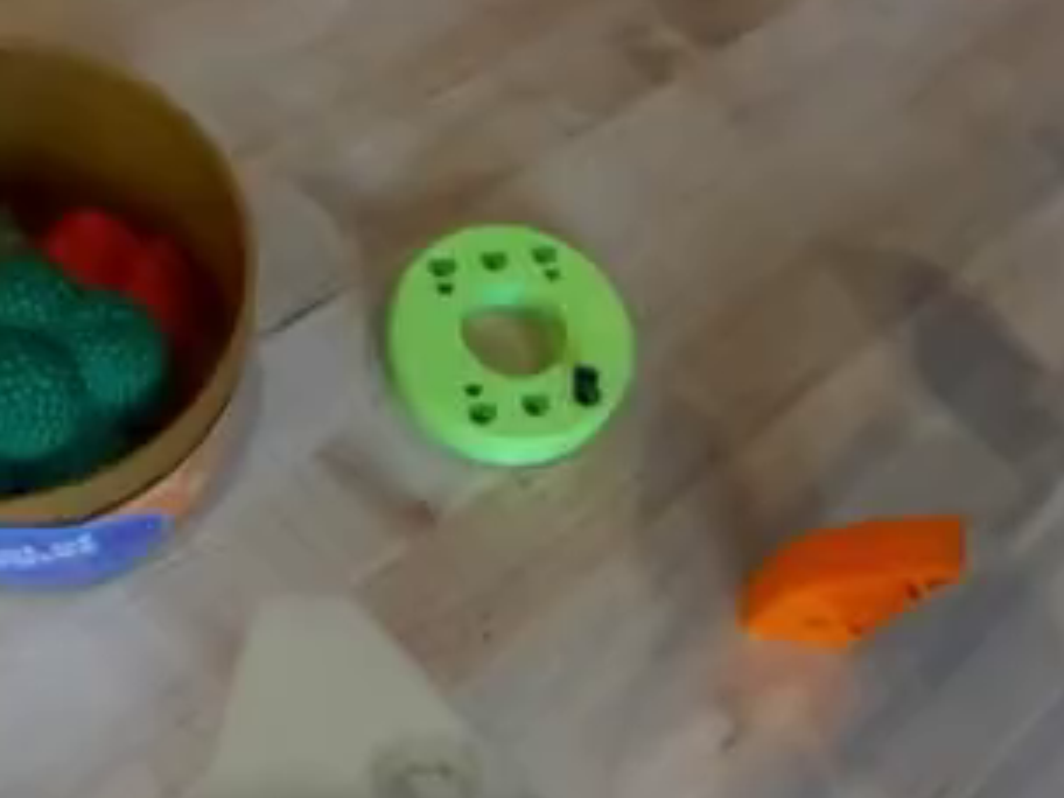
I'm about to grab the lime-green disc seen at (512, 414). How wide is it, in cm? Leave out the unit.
9.1

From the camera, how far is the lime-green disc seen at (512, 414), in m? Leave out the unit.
0.458

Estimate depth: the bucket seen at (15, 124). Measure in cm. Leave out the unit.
40.0

